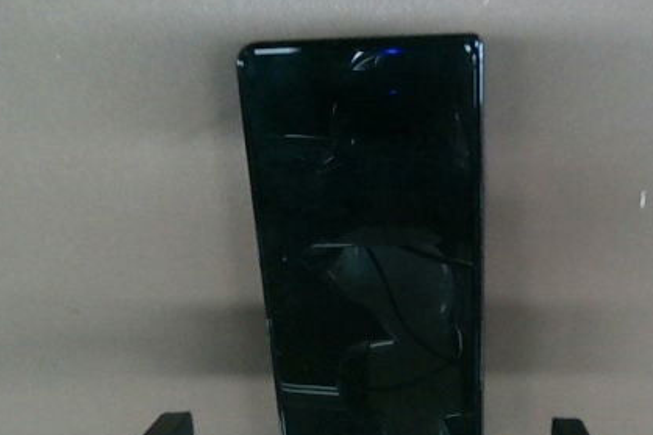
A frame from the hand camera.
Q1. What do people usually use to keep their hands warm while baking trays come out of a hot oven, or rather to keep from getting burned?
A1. Oven mitts

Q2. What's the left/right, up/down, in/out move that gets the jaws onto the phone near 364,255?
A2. Left 0.5 centimetres; up 4.3 centimetres; forward 2.7 centimetres

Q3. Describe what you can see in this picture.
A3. A black, glossy rectangular device that looks like a phone lies on a plain greyish-beige surface. Its dark face shows reflections, including a small blue glint near the top. Two dark tips, likely the gripper's fingers, poke in at the bottom edge.

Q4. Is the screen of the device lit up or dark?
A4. The screen is dark, with only reflections showing on it.

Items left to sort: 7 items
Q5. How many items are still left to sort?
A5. 7 items

